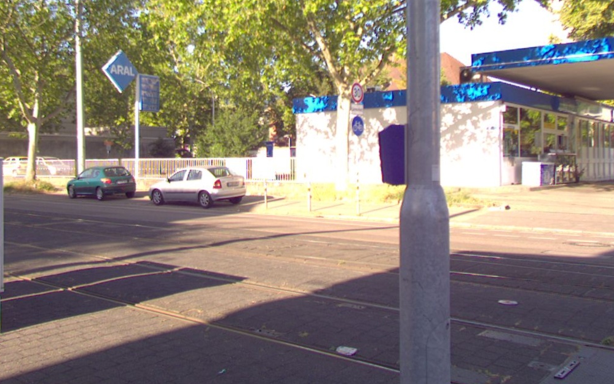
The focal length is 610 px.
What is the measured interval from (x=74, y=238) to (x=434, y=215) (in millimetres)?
10115

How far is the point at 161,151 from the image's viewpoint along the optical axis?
53.9 meters

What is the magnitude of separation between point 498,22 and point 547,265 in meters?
14.5

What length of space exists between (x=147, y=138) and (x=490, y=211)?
43.8 metres

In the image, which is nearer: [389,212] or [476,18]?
[389,212]

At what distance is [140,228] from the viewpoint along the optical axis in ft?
41.9

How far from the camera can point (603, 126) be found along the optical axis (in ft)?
118

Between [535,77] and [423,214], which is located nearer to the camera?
[423,214]

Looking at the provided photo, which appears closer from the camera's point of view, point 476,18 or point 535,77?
point 476,18

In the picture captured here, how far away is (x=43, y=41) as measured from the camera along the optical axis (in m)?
32.0

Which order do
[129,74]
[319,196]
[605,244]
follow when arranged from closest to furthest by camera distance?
[605,244]
[319,196]
[129,74]

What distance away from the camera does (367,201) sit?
67.3ft

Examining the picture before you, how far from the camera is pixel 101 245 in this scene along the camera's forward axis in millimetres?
9874

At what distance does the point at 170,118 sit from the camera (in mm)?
53972

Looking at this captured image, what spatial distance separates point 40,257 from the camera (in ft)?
29.0

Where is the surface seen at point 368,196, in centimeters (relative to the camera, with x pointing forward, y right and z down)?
(2068, 201, 12)

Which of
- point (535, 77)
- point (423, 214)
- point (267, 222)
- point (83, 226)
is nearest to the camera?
point (83, 226)

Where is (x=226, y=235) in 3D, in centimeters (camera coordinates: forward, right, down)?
(1167, -155, 79)

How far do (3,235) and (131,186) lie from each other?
21.2 metres

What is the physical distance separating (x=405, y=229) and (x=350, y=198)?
22.9ft

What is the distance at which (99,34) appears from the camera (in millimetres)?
31646

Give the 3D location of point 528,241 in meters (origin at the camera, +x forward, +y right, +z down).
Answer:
(11.69, 4.05, 0.86)

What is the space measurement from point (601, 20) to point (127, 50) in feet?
124
